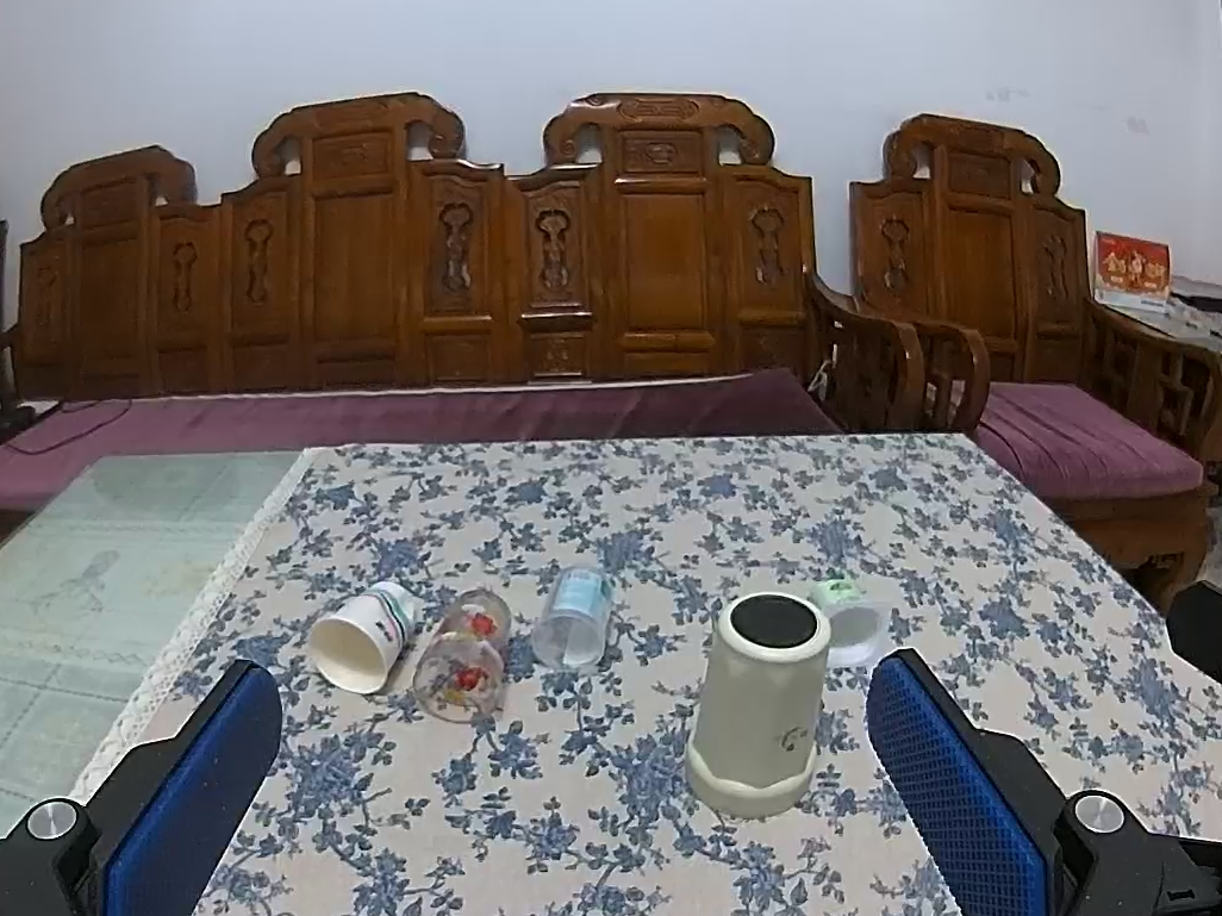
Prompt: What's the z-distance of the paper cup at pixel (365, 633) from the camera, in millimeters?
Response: About 541 millimeters

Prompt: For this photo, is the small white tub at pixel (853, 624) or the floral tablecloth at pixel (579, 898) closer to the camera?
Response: The floral tablecloth

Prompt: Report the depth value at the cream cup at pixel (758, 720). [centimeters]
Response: About 40.8 centimeters

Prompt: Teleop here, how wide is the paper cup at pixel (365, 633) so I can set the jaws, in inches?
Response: About 2.7 inches

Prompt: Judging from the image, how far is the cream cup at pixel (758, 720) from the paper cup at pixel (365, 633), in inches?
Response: About 12.0 inches

